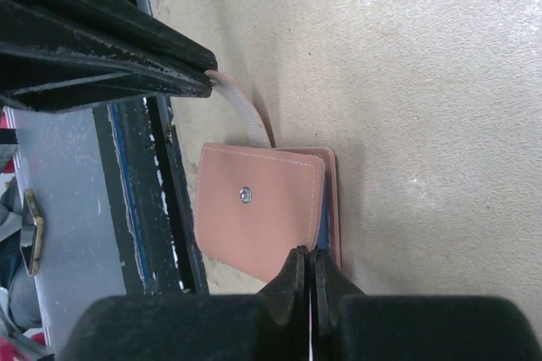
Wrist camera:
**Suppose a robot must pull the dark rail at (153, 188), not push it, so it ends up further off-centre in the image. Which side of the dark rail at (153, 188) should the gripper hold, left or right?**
left

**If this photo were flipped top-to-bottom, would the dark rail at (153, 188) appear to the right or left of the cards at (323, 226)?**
left

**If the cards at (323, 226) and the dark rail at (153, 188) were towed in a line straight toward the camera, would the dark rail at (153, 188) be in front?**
no

